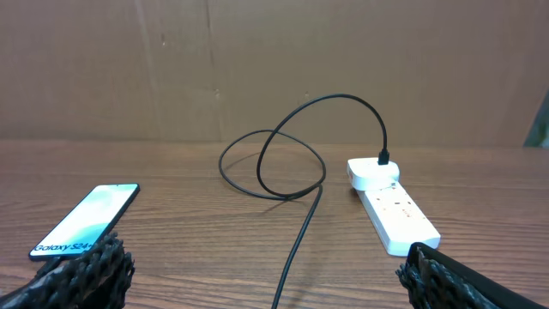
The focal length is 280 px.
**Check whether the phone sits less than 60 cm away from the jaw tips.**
Yes

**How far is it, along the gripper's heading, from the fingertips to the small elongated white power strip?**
Around 20.0 cm

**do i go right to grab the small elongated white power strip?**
Yes

